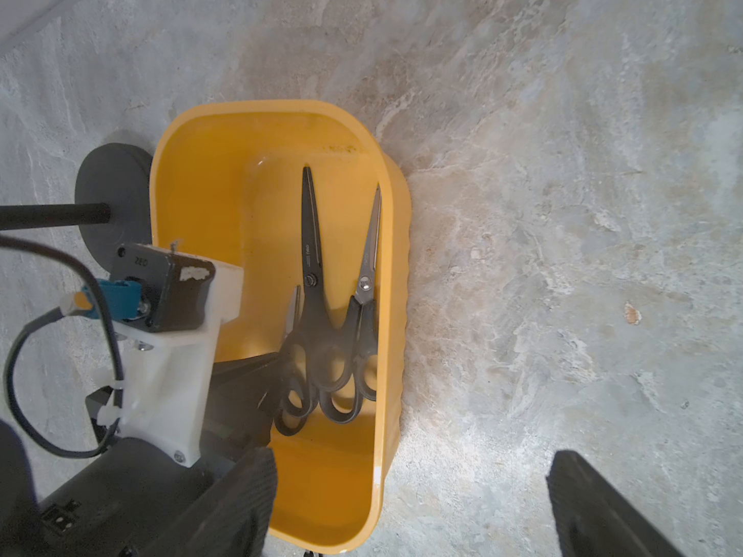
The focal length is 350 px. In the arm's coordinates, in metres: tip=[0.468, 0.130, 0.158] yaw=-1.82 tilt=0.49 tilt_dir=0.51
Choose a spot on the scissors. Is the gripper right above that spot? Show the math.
Scissors: pixel (345, 346)
Going straight down, the gripper lands at: (488, 326)
Offset right in the picture ≈ -0.104 m
Offset up in the picture ≈ -0.024 m
Picture right, in the arm's axes = (cos(yaw), sin(yaw)) = (cos(-1.82), sin(-1.82)) = (-0.247, -0.969)
Picture up, in the arm's axes = (-sin(yaw), cos(yaw)) = (0.969, -0.247)
Move = offset right × picture right + offset up × picture up = -0.104 × (-0.247, -0.969) + (-0.024) × (0.969, -0.247) = (0.002, 0.107) m
Target = tip + move = (0.468, 0.130) + (0.002, 0.107) = (0.470, 0.237) m
Distance to move = √(0.002² + 0.107²) = 0.107 m
Lined up (within 0.02 m)? 0.107 ≥ 0.02, so no
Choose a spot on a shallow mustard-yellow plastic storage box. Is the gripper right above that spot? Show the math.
Shallow mustard-yellow plastic storage box: pixel (236, 152)
Going straight down, the gripper lands at: (488, 326)
Offset right in the picture ≈ -0.179 m
Offset up in the picture ≈ 0.109 m
Picture right, in the arm's axes = (cos(yaw), sin(yaw)) = (cos(-1.82), sin(-1.82)) = (-0.247, -0.969)
Picture up, in the arm's axes = (-sin(yaw), cos(yaw)) = (0.969, -0.247)
Move = offset right × picture right + offset up × picture up = -0.179 × (-0.247, -0.969) + 0.109 × (0.969, -0.247) = (0.150, 0.147) m
Target = tip + move = (0.468, 0.130) + (0.150, 0.147) = (0.618, 0.277) m
Distance to move = √(0.150² + 0.147²) = 0.210 m
Lined up (within 0.02 m)? 0.210 ≥ 0.02, so no
